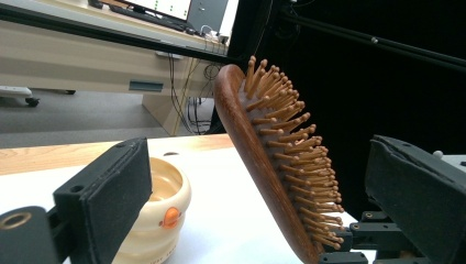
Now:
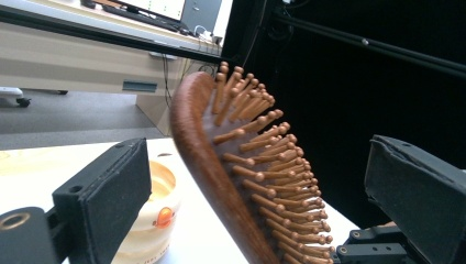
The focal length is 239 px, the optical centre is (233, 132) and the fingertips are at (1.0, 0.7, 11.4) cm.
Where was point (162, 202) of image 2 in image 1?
[168, 202]
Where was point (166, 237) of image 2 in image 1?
[173, 237]
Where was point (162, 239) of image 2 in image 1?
[168, 240]
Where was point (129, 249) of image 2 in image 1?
[133, 249]
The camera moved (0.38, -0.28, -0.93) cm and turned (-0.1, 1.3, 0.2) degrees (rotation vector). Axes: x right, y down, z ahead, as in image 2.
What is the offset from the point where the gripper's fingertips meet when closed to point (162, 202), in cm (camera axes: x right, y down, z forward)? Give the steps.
In image 1: (168, 202)
Lens distortion: small
Without the rotation = (168, 202) rotated by (0.1, -1.3, -0.2) degrees = (162, 202)
Parallax in x = 162 − 162 = 0 px, too small to triangulate
Depth by eye ≈ 24.2 cm
Right of the camera ≈ -7.3 cm
Down from the camera ≈ 7.2 cm
Offset = (right, down, depth) − fingertips = (-7.3, 7.2, 24.2) − (1.0, 0.7, 11.4) = (-8.3, 6.5, 12.8) cm
Between the fingers? no
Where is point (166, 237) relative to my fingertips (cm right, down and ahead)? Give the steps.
In image 1: (173, 237)
Lens distortion: small
Without the rotation = (173, 237) rotated by (0.1, -1.3, -0.2) degrees = (168, 237)
Parallax in x = 168 − 166 = 2 px, too small to triangulate
Depth by eye ≈ 27.1 cm
Right of the camera = (x − centre x) × depth ÷ focal length = (166 − 233) × 27.1 ÷ 239 = -7.6 cm
Down from the camera = (y − centre y) × depth ÷ focal length = (237 − 132) × 27.1 ÷ 239 = 11.9 cm
Offset = (right, down, depth) − fingertips = (-7.6, 11.9, 27.1) − (1.0, 0.7, 11.4) = (-8.6, 11.2, 15.7) cm
Between the fingers? no
